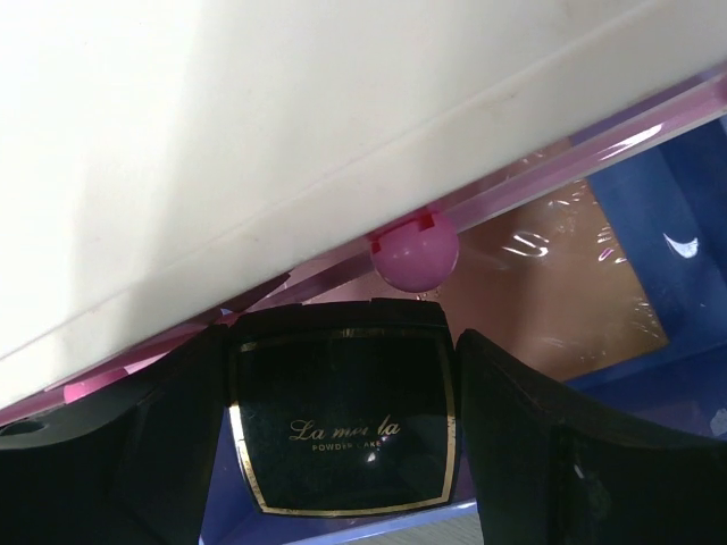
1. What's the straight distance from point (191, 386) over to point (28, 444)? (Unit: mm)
50 mm or so.
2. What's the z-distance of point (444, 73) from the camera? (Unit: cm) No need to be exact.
Its depth is about 6 cm.
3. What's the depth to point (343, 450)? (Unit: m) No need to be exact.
0.14 m or so.
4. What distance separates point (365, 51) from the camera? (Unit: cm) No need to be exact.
Around 7 cm.
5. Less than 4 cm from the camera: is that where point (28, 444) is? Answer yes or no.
no
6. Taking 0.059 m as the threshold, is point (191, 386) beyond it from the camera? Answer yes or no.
yes
